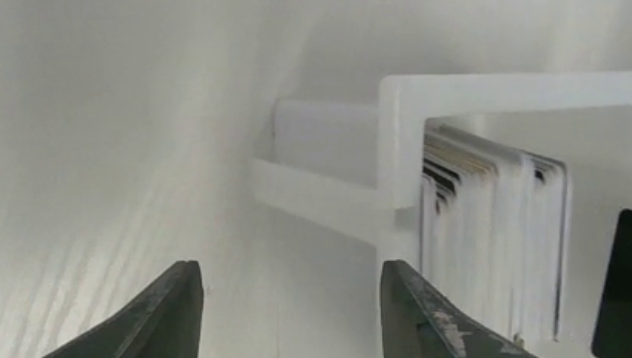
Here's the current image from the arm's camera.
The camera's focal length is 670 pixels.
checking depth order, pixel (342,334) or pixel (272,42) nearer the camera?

Pixel (342,334)

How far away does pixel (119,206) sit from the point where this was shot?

20.1 centimetres

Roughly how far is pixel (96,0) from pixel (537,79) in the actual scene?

12.2 centimetres

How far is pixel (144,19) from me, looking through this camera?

19.7 centimetres

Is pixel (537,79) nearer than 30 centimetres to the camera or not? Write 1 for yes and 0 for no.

1

